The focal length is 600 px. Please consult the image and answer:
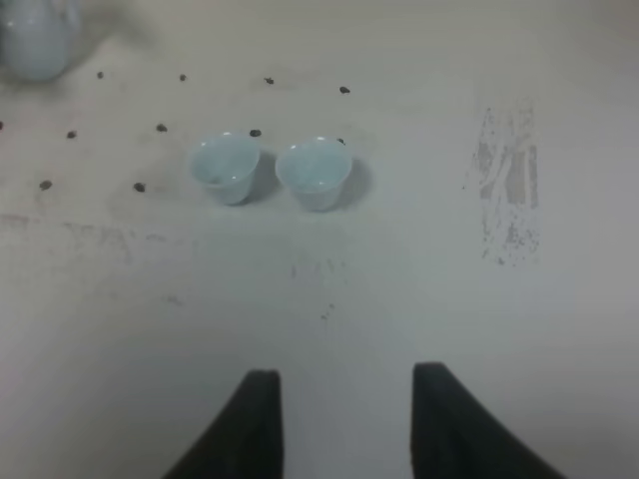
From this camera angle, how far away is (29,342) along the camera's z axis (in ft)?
1.392

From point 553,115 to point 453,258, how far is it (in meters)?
0.176

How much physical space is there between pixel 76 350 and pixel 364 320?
0.653ft

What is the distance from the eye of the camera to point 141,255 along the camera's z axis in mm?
463

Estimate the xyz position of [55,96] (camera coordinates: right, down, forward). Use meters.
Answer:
(-0.258, -0.145, 0.598)

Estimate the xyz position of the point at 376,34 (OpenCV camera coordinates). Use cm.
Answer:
(6.0, -21.1, 61.0)

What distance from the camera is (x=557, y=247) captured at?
0.430 m

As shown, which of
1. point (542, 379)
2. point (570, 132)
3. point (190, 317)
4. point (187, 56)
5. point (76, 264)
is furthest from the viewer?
point (187, 56)

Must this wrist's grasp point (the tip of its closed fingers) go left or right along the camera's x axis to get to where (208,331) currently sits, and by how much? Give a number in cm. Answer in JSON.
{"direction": "left", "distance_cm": 8.0}

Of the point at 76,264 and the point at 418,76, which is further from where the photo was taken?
the point at 418,76

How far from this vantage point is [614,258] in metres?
0.419

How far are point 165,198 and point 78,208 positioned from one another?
7.2cm

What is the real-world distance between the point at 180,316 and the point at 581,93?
1.267ft

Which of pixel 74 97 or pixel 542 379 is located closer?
pixel 542 379

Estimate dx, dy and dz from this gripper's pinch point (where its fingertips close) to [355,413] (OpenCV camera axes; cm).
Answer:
(1.9, 7.3, 24.9)

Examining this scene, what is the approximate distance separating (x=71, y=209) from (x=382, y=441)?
317 millimetres

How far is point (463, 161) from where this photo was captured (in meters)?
0.491

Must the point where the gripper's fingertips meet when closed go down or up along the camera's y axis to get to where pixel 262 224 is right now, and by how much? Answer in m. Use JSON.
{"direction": "up", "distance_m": 0.046}

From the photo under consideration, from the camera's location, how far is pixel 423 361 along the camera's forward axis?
386 mm

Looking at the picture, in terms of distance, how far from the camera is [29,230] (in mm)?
490

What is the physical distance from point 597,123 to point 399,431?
0.314 meters

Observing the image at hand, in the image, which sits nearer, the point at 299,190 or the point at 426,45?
the point at 299,190

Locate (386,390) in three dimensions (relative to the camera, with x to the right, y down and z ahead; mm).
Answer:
(43, 92, 376)

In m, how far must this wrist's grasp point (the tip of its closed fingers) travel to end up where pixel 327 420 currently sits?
0.260

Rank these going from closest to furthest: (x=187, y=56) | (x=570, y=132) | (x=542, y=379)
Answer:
1. (x=542, y=379)
2. (x=570, y=132)
3. (x=187, y=56)

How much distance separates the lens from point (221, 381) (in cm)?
39.1

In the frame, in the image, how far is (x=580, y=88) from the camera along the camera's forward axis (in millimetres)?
530
